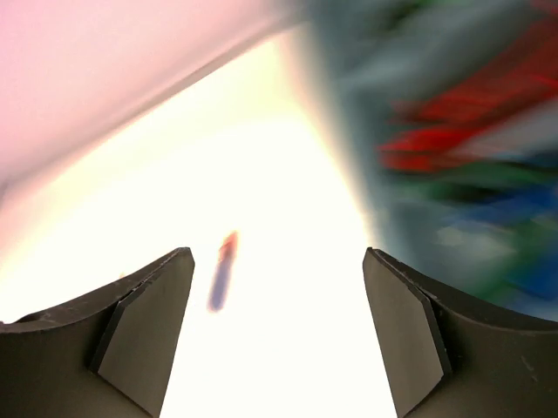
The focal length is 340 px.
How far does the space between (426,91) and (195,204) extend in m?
0.323

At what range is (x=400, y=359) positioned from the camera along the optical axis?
10.2 centimetres

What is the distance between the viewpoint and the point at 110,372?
0.079 metres

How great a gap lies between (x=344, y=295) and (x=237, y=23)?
15.10 inches

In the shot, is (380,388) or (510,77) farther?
(380,388)

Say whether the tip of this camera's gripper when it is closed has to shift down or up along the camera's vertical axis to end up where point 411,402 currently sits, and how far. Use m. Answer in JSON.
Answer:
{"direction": "down", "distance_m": 0.033}

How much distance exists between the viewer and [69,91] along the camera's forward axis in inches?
20.90

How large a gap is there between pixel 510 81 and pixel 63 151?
2.409ft

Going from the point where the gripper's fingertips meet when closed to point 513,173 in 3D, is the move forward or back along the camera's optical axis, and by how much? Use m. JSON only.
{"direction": "forward", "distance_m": 0.098}

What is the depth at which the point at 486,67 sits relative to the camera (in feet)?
0.913

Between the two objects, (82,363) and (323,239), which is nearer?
(82,363)

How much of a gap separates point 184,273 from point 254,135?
13.22 inches

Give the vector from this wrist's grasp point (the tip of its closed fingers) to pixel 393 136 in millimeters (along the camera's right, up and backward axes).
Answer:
(105, 85, -158)

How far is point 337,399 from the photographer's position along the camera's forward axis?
0.339m

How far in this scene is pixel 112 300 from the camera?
8.7 cm

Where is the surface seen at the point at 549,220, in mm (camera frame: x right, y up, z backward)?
(195, -9, -242)

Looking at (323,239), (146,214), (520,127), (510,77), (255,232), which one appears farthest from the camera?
(146,214)

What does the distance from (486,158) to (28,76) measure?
585 millimetres

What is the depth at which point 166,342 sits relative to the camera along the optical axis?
4.55 inches

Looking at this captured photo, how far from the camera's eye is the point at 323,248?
1.229 feet

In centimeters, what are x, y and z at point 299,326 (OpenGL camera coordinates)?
(2.6, -13.0, -37.3)

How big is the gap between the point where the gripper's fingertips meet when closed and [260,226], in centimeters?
27.4

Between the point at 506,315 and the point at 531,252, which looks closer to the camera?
the point at 506,315

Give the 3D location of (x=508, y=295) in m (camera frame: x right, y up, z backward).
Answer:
(0.173, -0.065, -0.252)

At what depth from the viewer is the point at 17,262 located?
28.57 inches

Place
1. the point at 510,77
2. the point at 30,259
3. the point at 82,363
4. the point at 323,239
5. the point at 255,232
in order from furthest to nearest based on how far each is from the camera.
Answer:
the point at 30,259 > the point at 255,232 > the point at 323,239 > the point at 510,77 > the point at 82,363

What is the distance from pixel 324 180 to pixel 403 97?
12.0 cm
